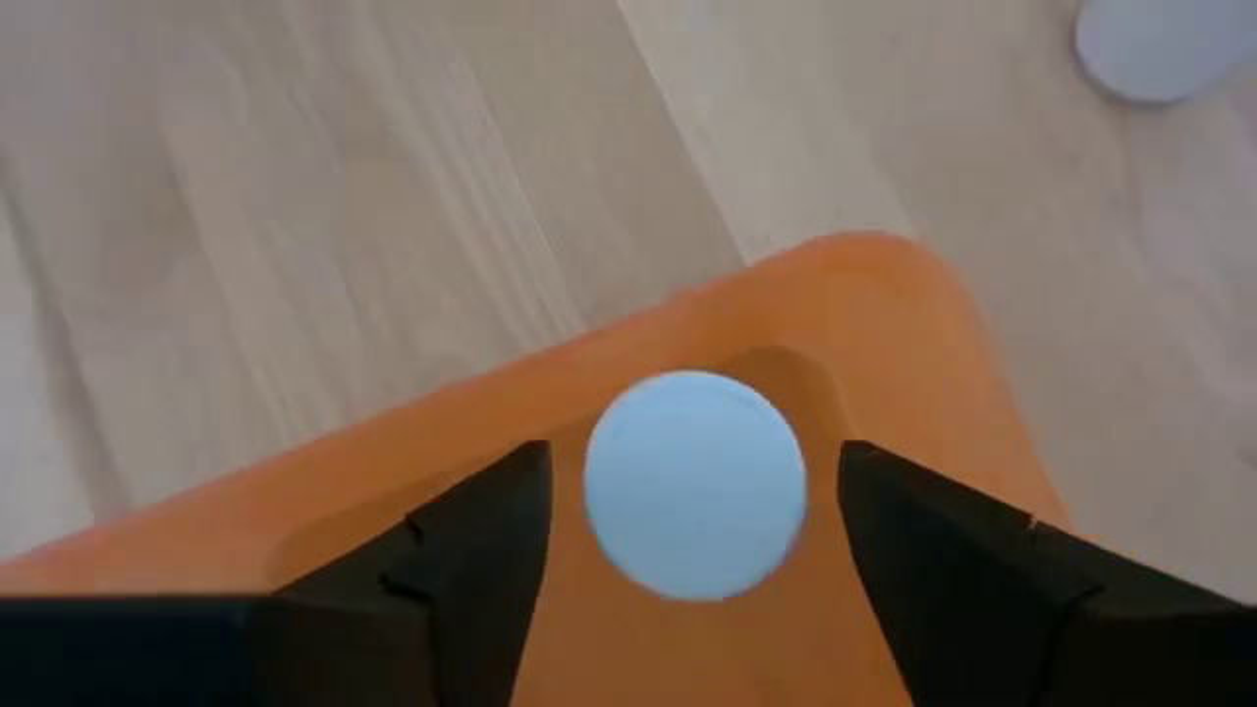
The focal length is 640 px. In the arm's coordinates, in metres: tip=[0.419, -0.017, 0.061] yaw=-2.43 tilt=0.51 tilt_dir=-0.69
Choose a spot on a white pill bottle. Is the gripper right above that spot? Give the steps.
White pill bottle: at (698, 484)
Spot straight below the gripper: (692, 464)
Error right in the picture ≈ 0.000 m
Error up in the picture ≈ -0.003 m
Picture right, in the arm's axes = (cos(yaw), sin(yaw)) = (cos(-2.43), sin(-2.43)) = (-0.757, -0.653)
Picture up, in the arm's axes = (-sin(yaw), cos(yaw)) = (0.653, -0.757)
Move = error right · picture right + error up · picture up = 0.000 · (-0.757, -0.653) + (-0.003) · (0.653, -0.757) = (-0.002, 0.002) m
Target = tip + move = (0.419, -0.017) + (-0.002, 0.002) = (0.417, -0.015) m
Distance to move = √((-0.002)² + 0.002²) = 0.003 m
Lined up (within 0.02 m)? 0.003 < 0.02, so yes
